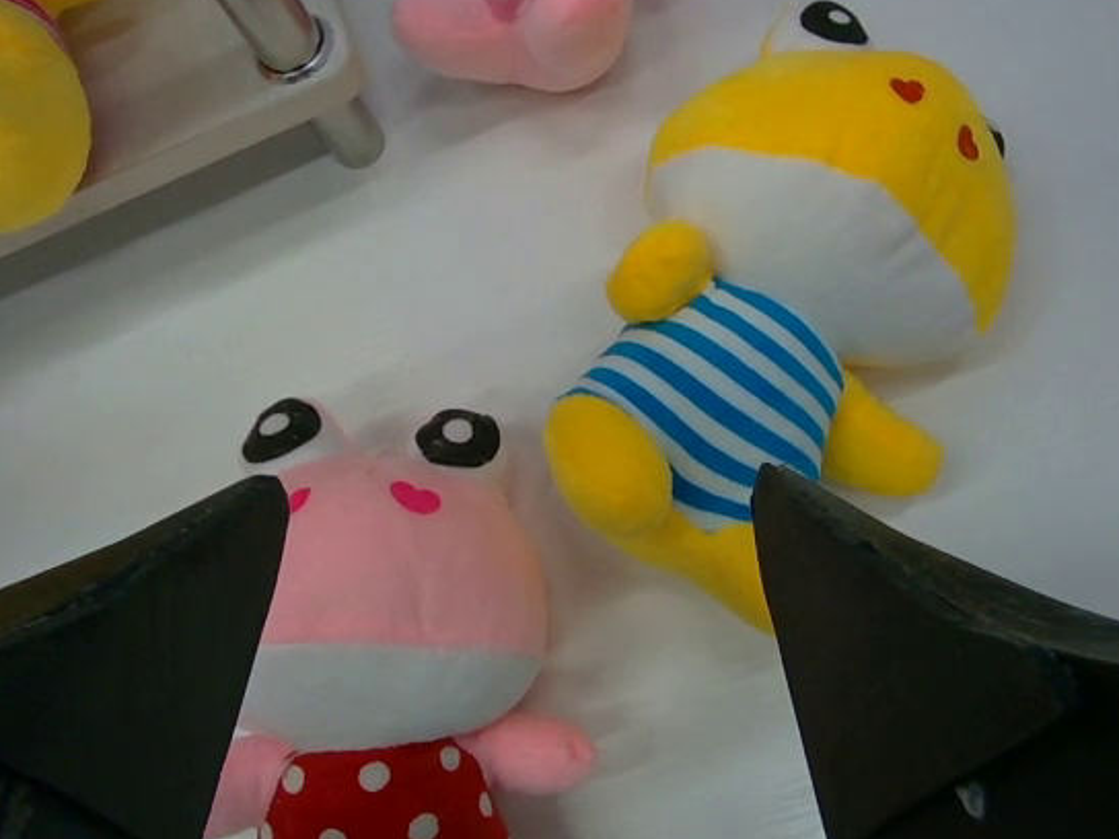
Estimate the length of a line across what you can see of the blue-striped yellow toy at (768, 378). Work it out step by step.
True span ≈ 17.0 cm
Edge pixels: (692, 580), (894, 50)
Span in the image = √((894 − 692)² + (580 − 50)²) = 567 px
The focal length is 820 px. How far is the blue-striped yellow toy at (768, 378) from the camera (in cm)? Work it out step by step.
Depth = focal length × true span ÷ span in the image = 820 × 17.0 ÷ 567 = 24.6 cm
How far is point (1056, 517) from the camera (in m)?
0.270
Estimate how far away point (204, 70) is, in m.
0.305
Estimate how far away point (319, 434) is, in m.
0.266
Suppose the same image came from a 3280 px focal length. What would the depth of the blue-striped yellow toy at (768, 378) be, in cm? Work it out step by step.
Depth = focal length × true span ÷ span in the image = 3280 × 17.0 ÷ 567 = 98.3 cm
